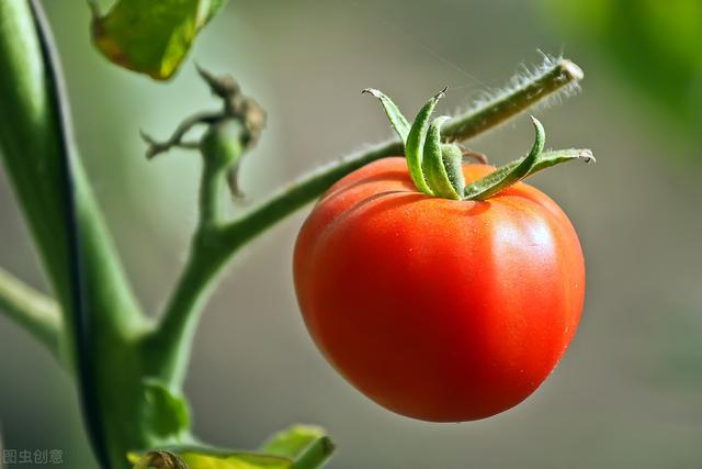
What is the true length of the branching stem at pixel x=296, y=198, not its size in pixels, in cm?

12.9

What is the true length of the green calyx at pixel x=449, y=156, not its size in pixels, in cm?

5.2

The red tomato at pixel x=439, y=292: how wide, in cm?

6.1

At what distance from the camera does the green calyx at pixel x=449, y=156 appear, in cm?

32.9

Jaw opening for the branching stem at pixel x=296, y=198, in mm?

6

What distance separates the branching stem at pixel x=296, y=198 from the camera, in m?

0.371

